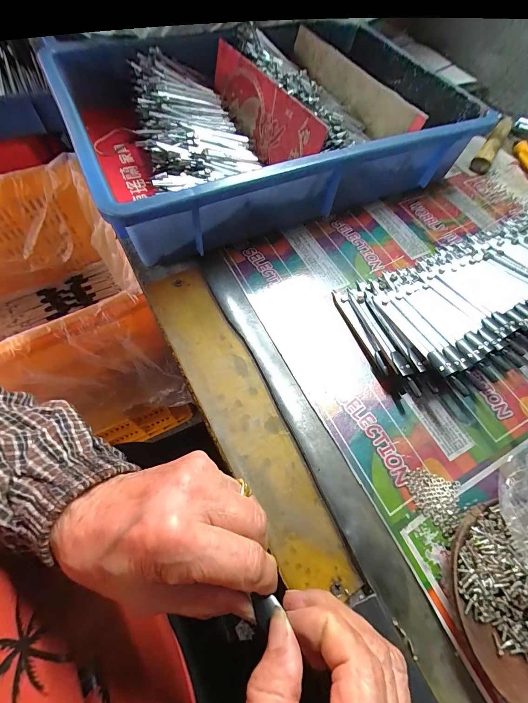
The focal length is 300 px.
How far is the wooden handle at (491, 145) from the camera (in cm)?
43.4
